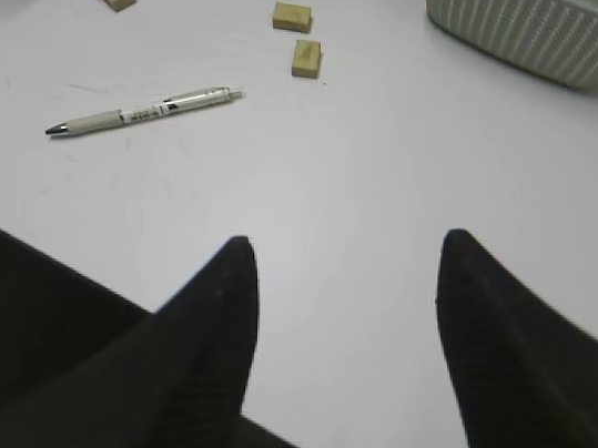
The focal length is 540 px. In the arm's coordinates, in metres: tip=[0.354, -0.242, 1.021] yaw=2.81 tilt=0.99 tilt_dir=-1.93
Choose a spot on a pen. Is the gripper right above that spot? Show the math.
Pen: at (214, 95)
Going straight down, the gripper lands at: (326, 419)
Offset right in the picture: about -0.091 m
Offset up in the picture: about 0.231 m
Picture right, in the arm's axes = (cos(yaw), sin(yaw)) = (cos(2.81), sin(2.81)) = (-0.946, 0.326)
Picture up, in the arm's axes = (-sin(yaw), cos(yaw)) = (-0.326, -0.946)
Move = offset right * picture right + offset up * picture up = -0.091 * (-0.946, 0.326) + 0.231 * (-0.326, -0.946) = (0.011, -0.248) m
New position = tip + move = (0.354, -0.242) + (0.011, -0.248) = (0.365, -0.490) m
Distance to move = sqrt(0.011^2 + (-0.248)^2) = 0.248 m
Lined up (within 0.02 m)? 0.248 >= 0.02, so no
